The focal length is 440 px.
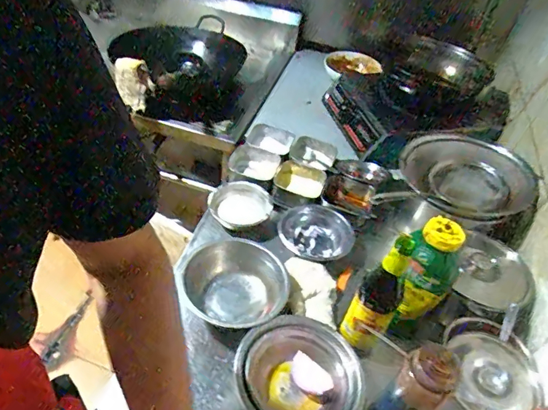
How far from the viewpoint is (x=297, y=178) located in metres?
1.07

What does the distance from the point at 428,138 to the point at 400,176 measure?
111 millimetres

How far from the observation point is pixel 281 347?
2.366 feet

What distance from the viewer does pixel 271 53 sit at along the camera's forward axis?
1781 millimetres

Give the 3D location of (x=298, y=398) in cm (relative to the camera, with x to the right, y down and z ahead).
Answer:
(3.8, 30.5, 68.9)

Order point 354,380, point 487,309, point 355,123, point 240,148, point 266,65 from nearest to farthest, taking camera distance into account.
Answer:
1. point 354,380
2. point 487,309
3. point 240,148
4. point 355,123
5. point 266,65

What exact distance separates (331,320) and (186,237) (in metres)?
0.31

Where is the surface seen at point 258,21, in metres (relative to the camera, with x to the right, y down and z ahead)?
(-0.065, -0.756, 1.786)

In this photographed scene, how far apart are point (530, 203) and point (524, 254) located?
10.6 cm

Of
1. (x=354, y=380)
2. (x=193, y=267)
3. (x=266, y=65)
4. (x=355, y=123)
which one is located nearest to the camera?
(x=354, y=380)

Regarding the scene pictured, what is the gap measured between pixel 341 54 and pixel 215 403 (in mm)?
1326

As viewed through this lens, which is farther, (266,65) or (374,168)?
(266,65)

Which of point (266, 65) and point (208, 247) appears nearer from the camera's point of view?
point (208, 247)

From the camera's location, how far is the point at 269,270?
0.81 metres

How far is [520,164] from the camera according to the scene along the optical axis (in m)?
0.93

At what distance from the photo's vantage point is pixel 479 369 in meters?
0.68

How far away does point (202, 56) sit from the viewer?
60.87 inches

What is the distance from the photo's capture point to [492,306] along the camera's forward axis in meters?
0.74

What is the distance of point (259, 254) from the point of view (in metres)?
0.82

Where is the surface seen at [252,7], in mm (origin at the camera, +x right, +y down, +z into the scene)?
(-90, -815, 1787)

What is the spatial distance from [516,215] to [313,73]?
93.1 centimetres

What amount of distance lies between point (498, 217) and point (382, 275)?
0.787ft
